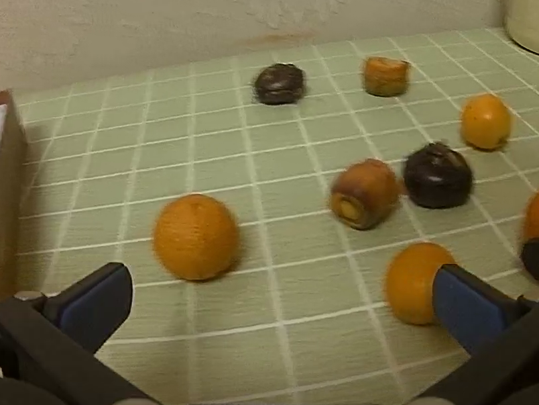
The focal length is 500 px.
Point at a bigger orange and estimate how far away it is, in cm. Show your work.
Pixel: (194, 238)
Edge pixels: (196, 194), (196, 280)
Apparent size = 280 − 194 = 86 px
Real size ≈ 3.8 cm
Depth = focal length × real size / apparent size = 500 × 3.8 / 86 = 22.1 cm
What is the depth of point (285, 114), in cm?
36.0
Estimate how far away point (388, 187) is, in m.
0.238
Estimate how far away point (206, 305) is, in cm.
21.1
